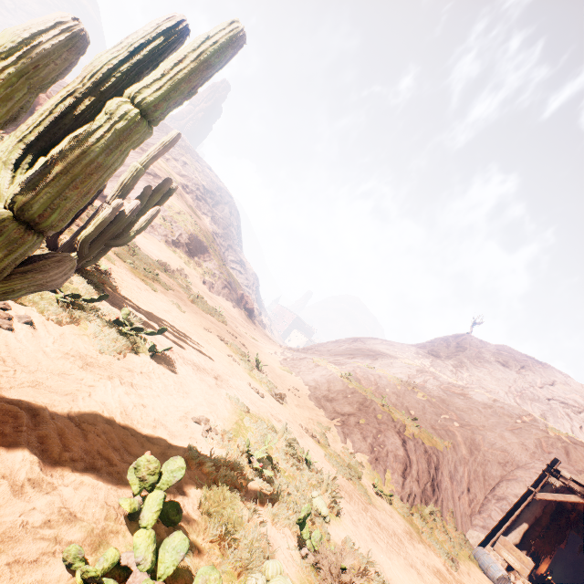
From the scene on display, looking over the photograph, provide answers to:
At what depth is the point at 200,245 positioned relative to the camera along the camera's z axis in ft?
131

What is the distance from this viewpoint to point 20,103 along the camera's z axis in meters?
1.66

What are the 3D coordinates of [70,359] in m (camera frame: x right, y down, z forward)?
(-2.71, 0.83, 3.57)

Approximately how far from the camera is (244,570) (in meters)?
2.48

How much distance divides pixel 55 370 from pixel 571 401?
4883 centimetres

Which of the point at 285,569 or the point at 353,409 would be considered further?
the point at 353,409

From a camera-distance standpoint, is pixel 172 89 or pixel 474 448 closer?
pixel 172 89

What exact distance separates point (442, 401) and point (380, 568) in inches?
702

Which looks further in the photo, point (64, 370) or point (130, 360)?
point (130, 360)

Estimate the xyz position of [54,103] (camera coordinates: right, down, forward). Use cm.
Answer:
(-175, -139, 215)

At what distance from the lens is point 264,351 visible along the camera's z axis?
22.3 meters

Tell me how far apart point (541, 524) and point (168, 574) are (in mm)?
17832

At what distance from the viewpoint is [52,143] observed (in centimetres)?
217

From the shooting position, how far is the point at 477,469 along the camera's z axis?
1457 cm

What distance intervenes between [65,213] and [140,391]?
2.85 m

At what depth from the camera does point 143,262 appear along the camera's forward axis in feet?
53.1

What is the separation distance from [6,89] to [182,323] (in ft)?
29.6

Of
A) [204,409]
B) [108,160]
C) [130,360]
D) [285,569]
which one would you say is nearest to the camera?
[108,160]

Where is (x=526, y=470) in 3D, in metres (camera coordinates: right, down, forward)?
(11.13, 8.45, 13.83)

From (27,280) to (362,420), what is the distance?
46.0 feet

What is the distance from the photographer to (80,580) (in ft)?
4.99

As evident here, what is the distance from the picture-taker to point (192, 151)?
7969 cm

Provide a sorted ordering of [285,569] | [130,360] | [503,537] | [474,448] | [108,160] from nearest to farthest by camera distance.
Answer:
1. [108,160]
2. [285,569]
3. [130,360]
4. [503,537]
5. [474,448]
